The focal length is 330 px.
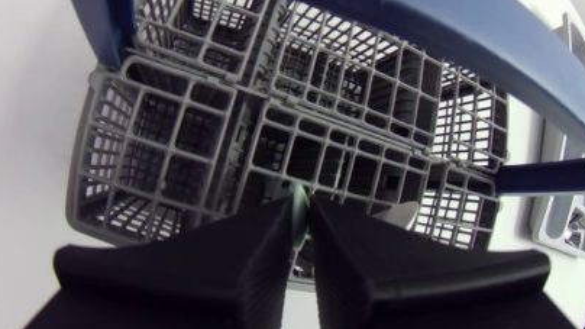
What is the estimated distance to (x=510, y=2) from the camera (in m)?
0.04

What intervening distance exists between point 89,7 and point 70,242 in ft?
0.70

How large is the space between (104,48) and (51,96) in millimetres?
167

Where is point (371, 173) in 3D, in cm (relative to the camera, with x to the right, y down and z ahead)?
(3.8, 0.5, 15.5)

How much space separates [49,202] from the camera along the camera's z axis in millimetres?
201

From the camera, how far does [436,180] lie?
0.16m

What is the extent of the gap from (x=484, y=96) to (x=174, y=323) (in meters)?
0.21

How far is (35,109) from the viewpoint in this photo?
0.642 ft

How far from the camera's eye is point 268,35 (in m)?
0.14

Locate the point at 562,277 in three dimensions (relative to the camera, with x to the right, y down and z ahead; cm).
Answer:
(47.6, 22.6, 41.7)

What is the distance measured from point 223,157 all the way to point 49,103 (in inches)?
7.06

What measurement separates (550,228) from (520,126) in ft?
0.56

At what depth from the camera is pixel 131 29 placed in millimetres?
99

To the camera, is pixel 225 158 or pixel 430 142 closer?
pixel 225 158

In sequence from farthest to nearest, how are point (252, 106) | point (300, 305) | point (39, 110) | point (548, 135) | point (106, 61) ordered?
point (548, 135), point (300, 305), point (39, 110), point (252, 106), point (106, 61)

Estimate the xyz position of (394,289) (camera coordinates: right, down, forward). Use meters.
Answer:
(0.015, 0.020, 0.046)

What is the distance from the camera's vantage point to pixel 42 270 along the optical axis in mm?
197

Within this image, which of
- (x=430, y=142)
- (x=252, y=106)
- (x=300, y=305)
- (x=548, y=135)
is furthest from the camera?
(x=548, y=135)

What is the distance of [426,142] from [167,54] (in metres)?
0.13

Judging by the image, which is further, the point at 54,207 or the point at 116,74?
the point at 54,207

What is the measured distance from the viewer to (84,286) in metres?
0.05

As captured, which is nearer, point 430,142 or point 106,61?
point 106,61

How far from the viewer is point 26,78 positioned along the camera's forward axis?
19.1 centimetres
